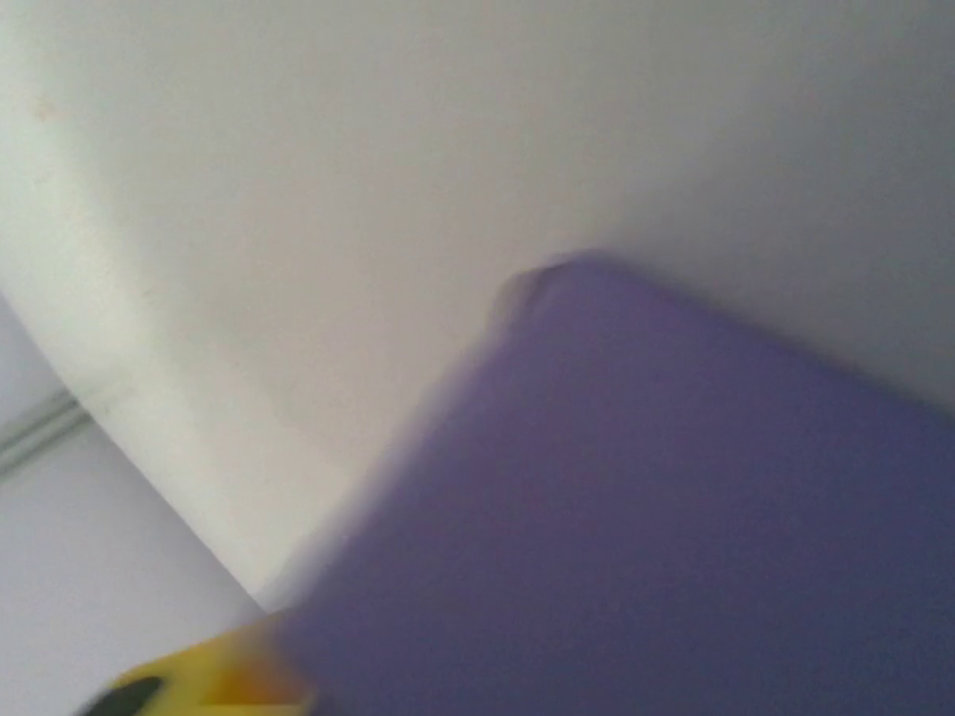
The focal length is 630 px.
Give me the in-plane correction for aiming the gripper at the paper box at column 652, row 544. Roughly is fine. 2 centimetres to the right, 3 centimetres up.
